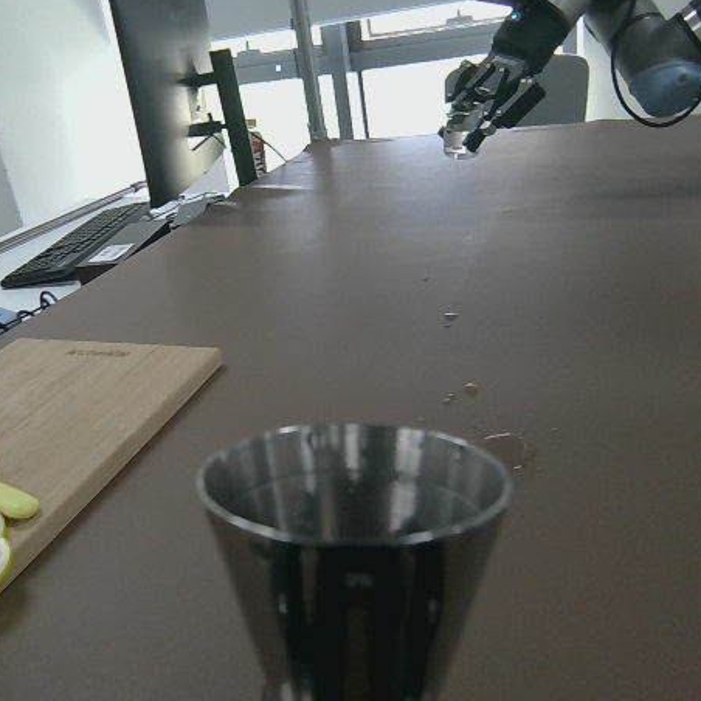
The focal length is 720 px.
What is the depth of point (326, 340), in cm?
67.0
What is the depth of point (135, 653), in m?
0.367
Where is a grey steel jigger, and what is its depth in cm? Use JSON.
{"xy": [355, 529], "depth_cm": 13.0}
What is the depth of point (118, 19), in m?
1.017
